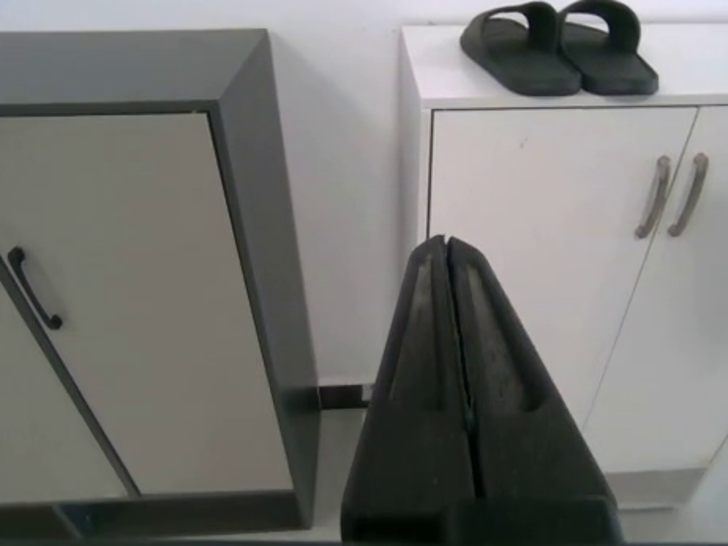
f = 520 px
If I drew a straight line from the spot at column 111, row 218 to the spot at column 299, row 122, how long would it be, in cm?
~32.4 centimeters

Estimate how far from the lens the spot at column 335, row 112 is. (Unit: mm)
The spot at column 335, row 112 sits about 741 millimeters away.

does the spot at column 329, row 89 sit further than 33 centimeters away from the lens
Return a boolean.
True

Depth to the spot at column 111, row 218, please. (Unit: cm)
It's roughly 51.5 centimeters from the lens.

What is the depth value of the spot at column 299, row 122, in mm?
The depth is 750 millimeters.

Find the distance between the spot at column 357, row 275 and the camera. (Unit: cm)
It's about 93.2 centimeters away.

